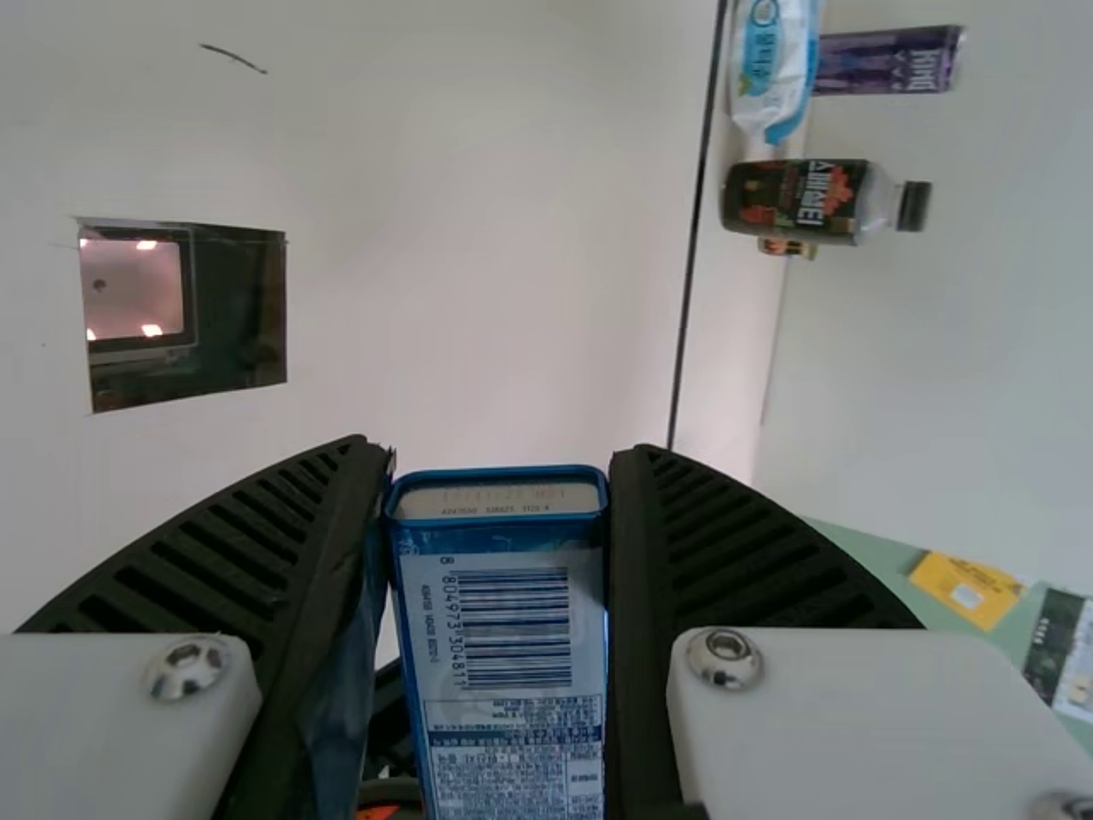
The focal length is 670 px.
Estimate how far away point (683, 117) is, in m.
0.494
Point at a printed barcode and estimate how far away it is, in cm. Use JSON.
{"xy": [514, 610], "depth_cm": 11.2}
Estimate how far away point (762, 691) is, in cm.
6.3
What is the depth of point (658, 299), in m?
0.523
